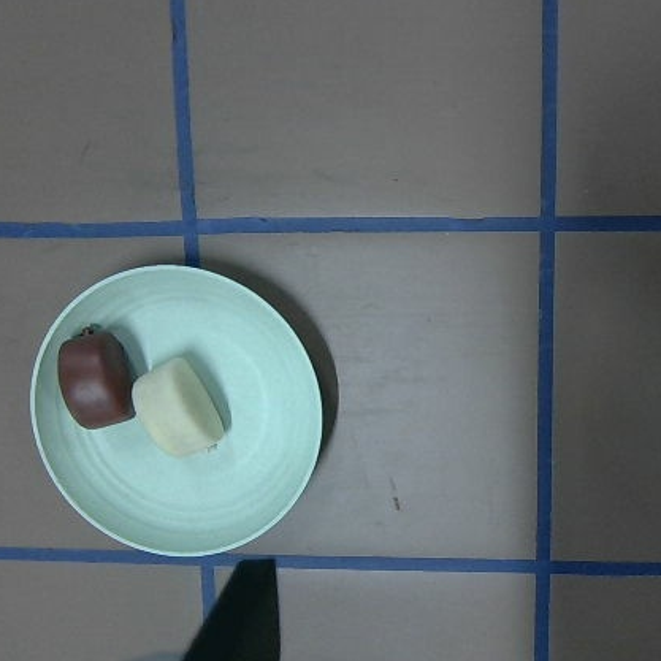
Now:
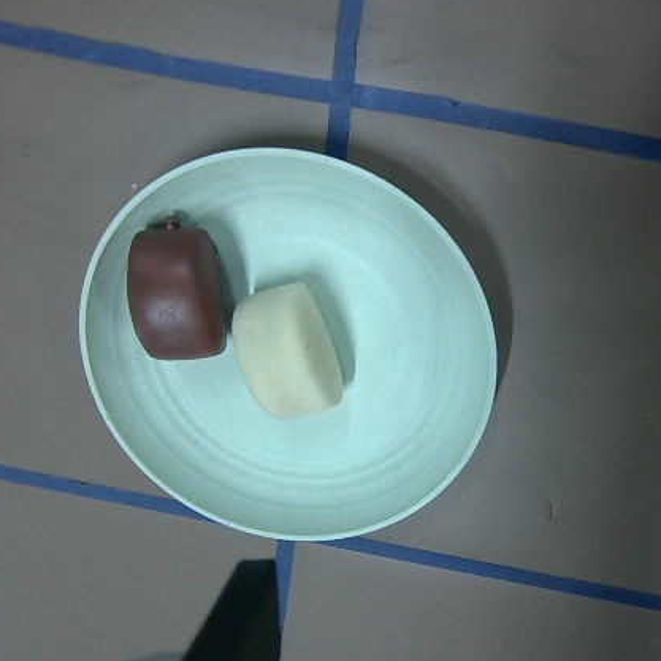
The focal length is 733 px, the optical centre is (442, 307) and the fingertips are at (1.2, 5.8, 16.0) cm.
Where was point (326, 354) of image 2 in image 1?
[201, 402]
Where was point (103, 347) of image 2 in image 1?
[51, 432]
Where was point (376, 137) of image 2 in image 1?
[217, 251]
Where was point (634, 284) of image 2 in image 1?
[410, 319]
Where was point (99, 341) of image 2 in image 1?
[47, 428]
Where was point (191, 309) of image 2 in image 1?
[103, 387]
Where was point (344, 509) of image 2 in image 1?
[239, 524]
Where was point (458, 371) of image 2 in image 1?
[303, 404]
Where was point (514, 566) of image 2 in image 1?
[378, 555]
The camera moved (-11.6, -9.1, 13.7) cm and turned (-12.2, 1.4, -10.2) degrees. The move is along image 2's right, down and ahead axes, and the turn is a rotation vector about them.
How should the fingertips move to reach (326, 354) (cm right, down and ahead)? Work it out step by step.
In image 1: (201, 402)
Lens distortion: small
Without the rotation = (201, 402) rotated by (12.2, -1.4, 10.2) degrees = (181, 200)
Parallax in y = 200 − 354 = -154 px
Pixels from centre = 200 − 307 = -107 px
Depth = (focal length × move down − pixels from centre × move ahead) / parallax = (733 × (-9.1) − (-107) × 13.7) / (-154) = (-6670.3 − (-1465.9)) / (-154) = -5204.4 / (-154) = 33.8 cm
Right of the camera = (x − centre x) × depth / focal length = (326 − 442) × 33.8 / 733 = -5.3 cm
Down from the camera = (y − centre y) × depth / focal length = (354 − 307) × 33.8 / 733 = 2.2 cm
From the fingertips = (right, down, depth) − fingertips = (-5.3, 2.2, 33.8) − (1.2, 5.8, 16.0) = (-6.5, -3.6, 17.8) cm
If I closed now, would that point be between the fingertips? no
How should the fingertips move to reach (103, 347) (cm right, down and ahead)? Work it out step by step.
In image 1: (51, 432)
Lens distortion: small
Without the rotation = (51, 432) rotated by (12.2, -1.4, 10.2) degrees = (27, 203)
Parallax in y = 203 − 347 = -144 px
Pixels from centre = 203 − 307 = -104 px
Depth = (focal length × move down − pixels from centre × move ahead) / parallax = (733 × (-9.1) − (-104) × 13.7) / (-144) = (-6670.3 − (-1424.8)) / (-144) = -5245.5 / (-144) = 36.4 cm
Right of the camera = (x − centre x) × depth / focal length = (103 − 442) × 36.4 / 733 = -16.8 cm
Down from the camera = (y − centre y) × depth / focal length = (347 − 307) × 36.4 / 733 = 2.0 cm
From the fingertips = (right, down, depth) − fingertips = (-16.8, 2.0, 36.4) − (1.2, 5.8, 16.0) = (-18.0, -3.8, 20.4) cm
If I closed now, would that point be between the fingertips? no
